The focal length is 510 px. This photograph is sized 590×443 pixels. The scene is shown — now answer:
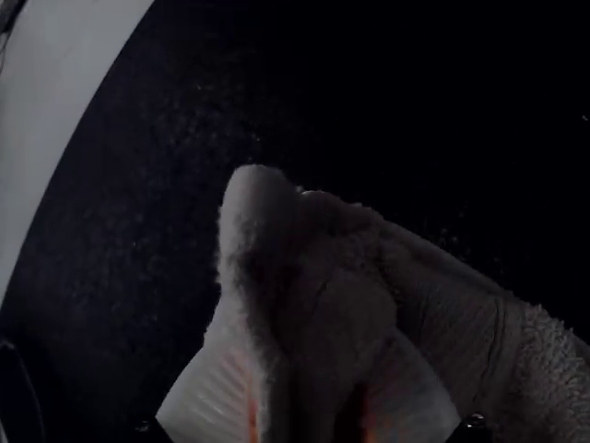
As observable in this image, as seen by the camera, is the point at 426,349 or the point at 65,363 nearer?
the point at 426,349

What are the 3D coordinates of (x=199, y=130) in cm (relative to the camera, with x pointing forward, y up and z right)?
(25.4, 5.1, -5.2)

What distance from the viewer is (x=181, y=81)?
278 millimetres

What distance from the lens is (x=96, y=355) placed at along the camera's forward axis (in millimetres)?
272

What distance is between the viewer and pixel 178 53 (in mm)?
289

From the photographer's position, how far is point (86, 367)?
27.8 cm

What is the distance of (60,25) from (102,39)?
20.3 cm

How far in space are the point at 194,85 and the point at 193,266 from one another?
0.10 meters

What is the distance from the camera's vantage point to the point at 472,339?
132 millimetres

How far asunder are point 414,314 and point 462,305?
0.047 feet

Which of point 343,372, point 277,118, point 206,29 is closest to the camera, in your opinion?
point 343,372

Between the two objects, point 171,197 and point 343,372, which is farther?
point 171,197

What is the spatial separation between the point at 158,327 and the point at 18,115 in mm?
478

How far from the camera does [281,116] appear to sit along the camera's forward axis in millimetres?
218

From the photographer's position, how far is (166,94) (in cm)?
28.4

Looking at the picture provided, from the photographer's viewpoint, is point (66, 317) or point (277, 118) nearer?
point (277, 118)

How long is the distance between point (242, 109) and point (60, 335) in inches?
7.93

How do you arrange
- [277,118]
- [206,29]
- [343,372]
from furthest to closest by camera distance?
[206,29] → [277,118] → [343,372]

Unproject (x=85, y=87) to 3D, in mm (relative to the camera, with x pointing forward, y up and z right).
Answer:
(393, 126, -190)

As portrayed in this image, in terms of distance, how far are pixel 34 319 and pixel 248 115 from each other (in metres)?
0.25

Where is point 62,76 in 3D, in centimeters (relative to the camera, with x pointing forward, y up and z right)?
(45.7, 16.3, -25.2)

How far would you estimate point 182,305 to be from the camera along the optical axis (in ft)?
0.76

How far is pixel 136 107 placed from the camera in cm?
30.4
